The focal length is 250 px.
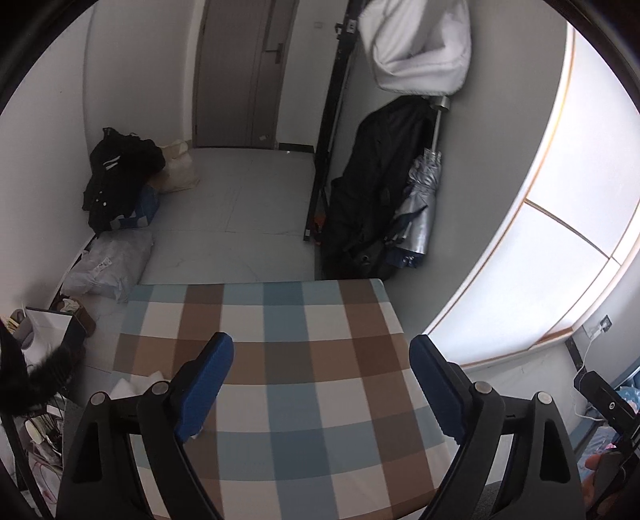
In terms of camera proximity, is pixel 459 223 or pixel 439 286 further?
pixel 439 286

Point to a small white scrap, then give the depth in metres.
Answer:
(132, 386), 0.230 metres

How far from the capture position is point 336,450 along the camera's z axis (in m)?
0.239

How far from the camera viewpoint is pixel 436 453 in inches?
9.28

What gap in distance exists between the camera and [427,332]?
0.449 m

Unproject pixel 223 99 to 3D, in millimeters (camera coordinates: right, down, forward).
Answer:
(-895, -1627, 1764)

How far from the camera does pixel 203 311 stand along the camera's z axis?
342 millimetres

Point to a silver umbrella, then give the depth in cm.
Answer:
(416, 212), 39.1 cm

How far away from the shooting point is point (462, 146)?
1.079 ft

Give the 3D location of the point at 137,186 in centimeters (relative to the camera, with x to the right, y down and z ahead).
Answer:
(-83.4, -39.6, 84.9)

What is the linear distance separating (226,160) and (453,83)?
197.1 centimetres

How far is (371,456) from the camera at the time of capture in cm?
23.6

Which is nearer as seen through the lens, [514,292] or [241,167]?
[514,292]

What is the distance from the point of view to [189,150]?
6.483 feet

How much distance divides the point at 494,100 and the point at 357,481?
1.833 ft

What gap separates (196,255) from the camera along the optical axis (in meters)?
1.012

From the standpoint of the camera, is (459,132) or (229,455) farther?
(459,132)

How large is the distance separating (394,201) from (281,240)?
822mm

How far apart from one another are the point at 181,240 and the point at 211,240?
6.36 inches
